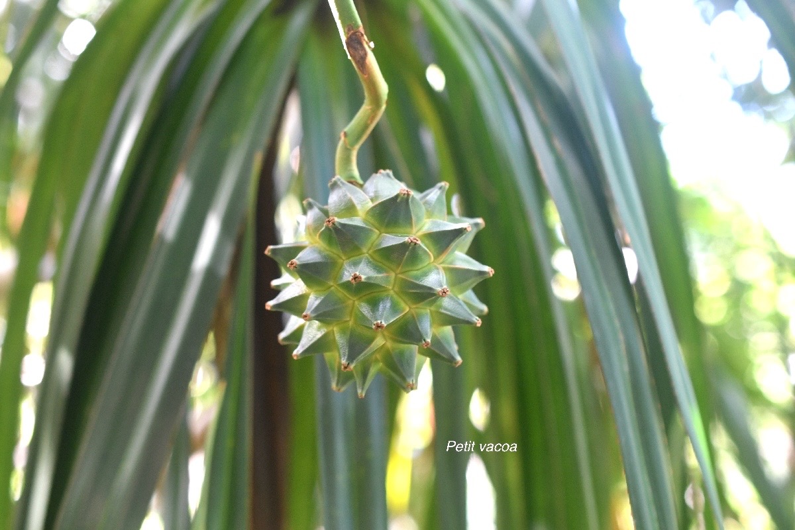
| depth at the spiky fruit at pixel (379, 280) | 29.9 cm. |
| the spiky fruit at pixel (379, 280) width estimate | 7.1 cm. |
